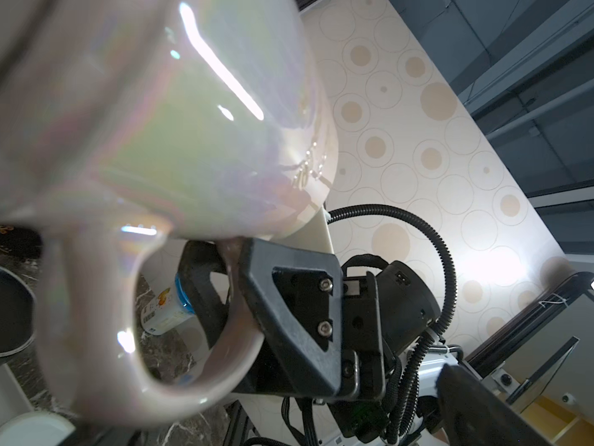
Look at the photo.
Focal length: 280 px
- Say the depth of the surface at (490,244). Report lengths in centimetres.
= 75.2
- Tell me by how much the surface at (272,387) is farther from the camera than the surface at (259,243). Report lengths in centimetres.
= 3.2
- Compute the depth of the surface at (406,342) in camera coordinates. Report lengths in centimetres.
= 23.0
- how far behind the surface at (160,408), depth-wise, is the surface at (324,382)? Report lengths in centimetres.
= 6.4
